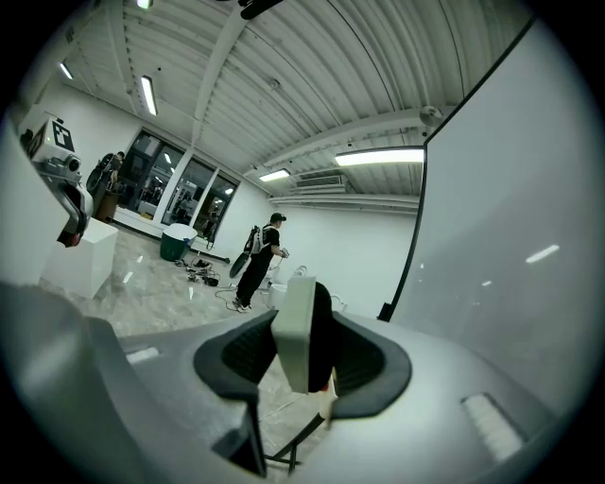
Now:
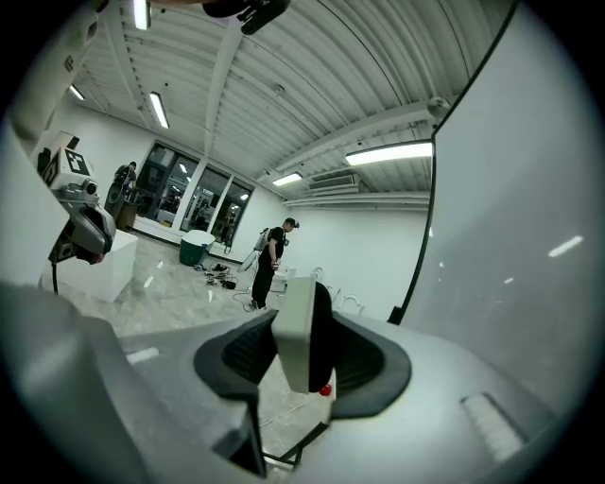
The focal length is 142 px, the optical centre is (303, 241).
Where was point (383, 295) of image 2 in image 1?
[367, 294]
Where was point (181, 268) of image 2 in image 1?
[161, 264]
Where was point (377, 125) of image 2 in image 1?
[369, 128]
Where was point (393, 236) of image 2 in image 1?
[377, 237]
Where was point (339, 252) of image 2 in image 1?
[324, 251]
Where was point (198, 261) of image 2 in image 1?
[179, 256]
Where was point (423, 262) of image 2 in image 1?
[411, 264]
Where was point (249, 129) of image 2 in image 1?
[239, 121]
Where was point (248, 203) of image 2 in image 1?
[232, 198]
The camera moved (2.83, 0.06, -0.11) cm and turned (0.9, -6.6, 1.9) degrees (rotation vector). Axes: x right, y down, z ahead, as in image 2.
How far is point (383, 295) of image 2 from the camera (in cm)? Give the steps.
Match in image 1: (367, 294)
Lens distortion: too large to triangulate
Depth ≈ 217.6 cm
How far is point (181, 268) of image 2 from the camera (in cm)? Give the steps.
Match in image 1: (161, 264)
Lens distortion: too large to triangulate
Depth ≈ 230.4 cm
